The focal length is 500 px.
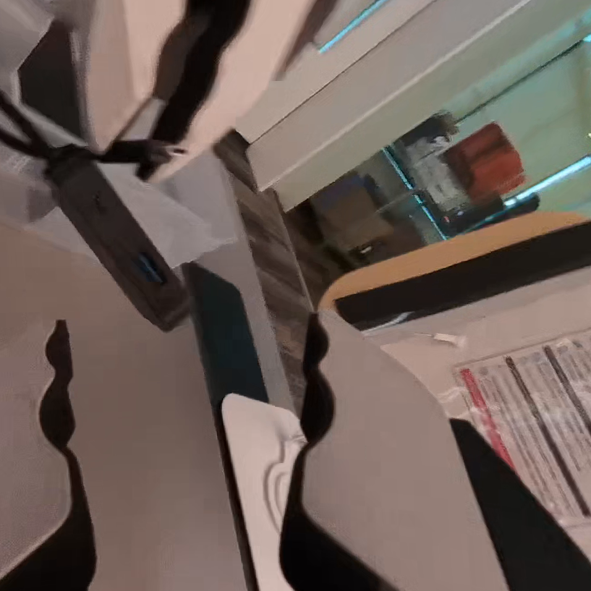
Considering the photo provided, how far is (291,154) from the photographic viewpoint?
11.611ft

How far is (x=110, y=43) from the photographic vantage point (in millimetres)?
134

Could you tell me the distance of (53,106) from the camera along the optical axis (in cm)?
39.4

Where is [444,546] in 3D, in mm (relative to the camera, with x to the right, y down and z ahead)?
(19, 35, 71)

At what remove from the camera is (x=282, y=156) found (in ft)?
11.691

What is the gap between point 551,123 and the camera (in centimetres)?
482.1

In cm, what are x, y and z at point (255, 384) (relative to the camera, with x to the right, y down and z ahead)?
(-5.3, 10.4, 56.5)

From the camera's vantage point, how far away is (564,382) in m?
0.405

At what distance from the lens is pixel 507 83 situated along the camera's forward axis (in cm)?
424.9

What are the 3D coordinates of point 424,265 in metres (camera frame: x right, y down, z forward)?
(0.103, -0.022, 0.471)

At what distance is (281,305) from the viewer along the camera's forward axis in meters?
2.882

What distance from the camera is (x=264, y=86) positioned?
0.174 metres
